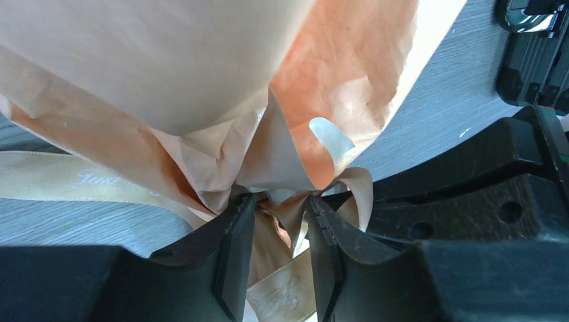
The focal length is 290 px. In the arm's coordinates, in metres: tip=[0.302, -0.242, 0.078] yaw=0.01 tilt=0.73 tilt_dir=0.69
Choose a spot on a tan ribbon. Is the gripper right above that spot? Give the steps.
Tan ribbon: at (50, 177)
Going straight down, the gripper lands at: (278, 197)
Gap right in the picture ≈ -0.094 m
Gap up in the picture ≈ 0.011 m
Picture right, in the arm's axes = (cos(yaw), sin(yaw)) = (cos(0.01), sin(0.01)) = (1.000, 0.010)
Picture up, in the arm's axes = (-sin(yaw), cos(yaw)) = (-0.010, 1.000)
Move = gap right × picture right + gap up × picture up = -0.094 × (1.000, 0.010) + 0.011 × (-0.010, 1.000) = (-0.094, 0.010) m
Goal = tip + move = (0.302, -0.242) + (-0.094, 0.010) = (0.208, -0.232) m
Length of the move = √((-0.094)² + 0.010²) = 0.095 m
Lined up (within 0.02 m)? 0.095 ≥ 0.02, so no
